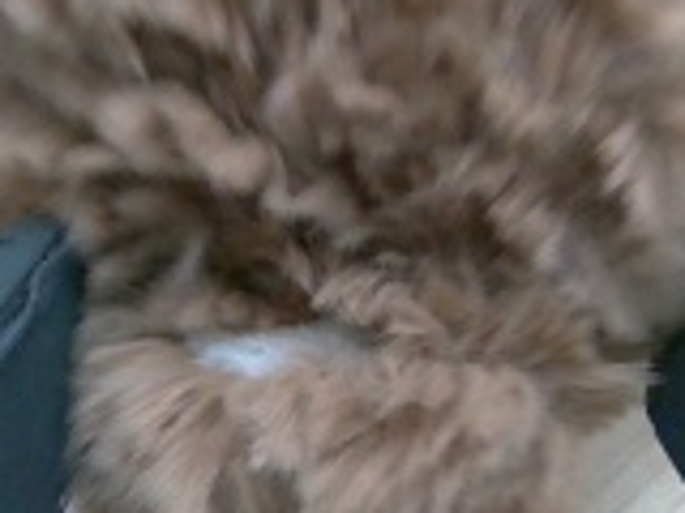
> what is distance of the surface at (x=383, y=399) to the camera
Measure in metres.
0.090 m
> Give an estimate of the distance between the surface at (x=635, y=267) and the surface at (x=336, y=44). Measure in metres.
0.037 m
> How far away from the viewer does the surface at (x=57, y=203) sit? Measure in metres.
0.099 m
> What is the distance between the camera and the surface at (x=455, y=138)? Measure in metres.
0.089 m
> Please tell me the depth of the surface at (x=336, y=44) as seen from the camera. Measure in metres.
0.087 m
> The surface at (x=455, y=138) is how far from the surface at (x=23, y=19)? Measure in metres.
0.044 m
